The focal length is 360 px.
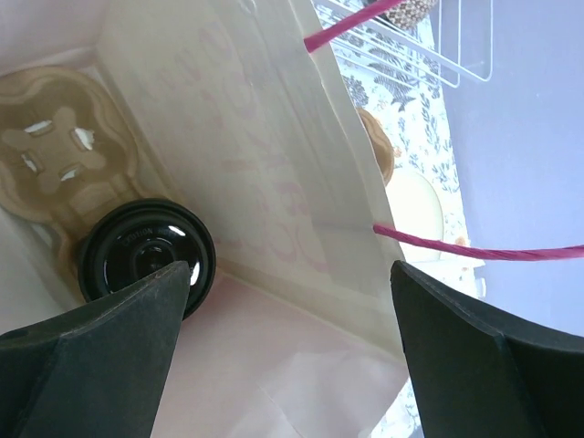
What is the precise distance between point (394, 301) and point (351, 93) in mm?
398

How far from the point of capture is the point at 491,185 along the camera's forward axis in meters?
0.606

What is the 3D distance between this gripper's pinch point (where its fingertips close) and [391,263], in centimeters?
4.4

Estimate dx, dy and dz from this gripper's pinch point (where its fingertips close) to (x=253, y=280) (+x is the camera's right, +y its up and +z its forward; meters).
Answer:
(-0.028, -0.024, 0.117)

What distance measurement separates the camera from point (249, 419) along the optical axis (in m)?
0.171

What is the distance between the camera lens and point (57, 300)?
0.285 meters

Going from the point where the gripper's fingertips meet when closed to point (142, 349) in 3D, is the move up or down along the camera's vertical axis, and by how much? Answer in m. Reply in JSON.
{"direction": "down", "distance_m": 0.018}

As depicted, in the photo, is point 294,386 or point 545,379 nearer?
point 545,379

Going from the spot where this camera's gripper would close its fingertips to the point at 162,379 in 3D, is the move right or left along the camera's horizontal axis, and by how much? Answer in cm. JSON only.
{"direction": "left", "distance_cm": 4.3}

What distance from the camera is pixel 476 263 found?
0.682m

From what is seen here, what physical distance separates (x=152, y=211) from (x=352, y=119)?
0.532ft

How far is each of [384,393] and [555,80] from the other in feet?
1.734

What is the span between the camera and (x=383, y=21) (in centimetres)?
48.6

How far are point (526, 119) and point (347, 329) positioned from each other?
1.666ft

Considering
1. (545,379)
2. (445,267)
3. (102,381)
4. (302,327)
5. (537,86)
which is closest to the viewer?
(545,379)

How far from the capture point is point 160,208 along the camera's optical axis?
0.247 m

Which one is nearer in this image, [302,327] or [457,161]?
[302,327]

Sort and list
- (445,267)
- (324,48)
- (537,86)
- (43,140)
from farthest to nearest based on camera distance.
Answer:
1. (445,267)
2. (537,86)
3. (43,140)
4. (324,48)

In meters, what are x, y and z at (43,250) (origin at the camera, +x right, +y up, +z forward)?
(-0.195, -0.021, 0.277)

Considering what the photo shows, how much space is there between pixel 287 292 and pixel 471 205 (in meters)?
0.535

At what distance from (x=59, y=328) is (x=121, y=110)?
0.871ft

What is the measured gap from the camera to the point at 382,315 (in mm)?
174

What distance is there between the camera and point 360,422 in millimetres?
155

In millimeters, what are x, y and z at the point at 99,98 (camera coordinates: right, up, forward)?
(-158, 102, 290)

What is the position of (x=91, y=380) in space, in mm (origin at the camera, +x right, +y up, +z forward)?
(-44, -34, 78)

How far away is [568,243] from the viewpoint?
549 mm

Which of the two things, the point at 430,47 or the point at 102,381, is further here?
the point at 430,47
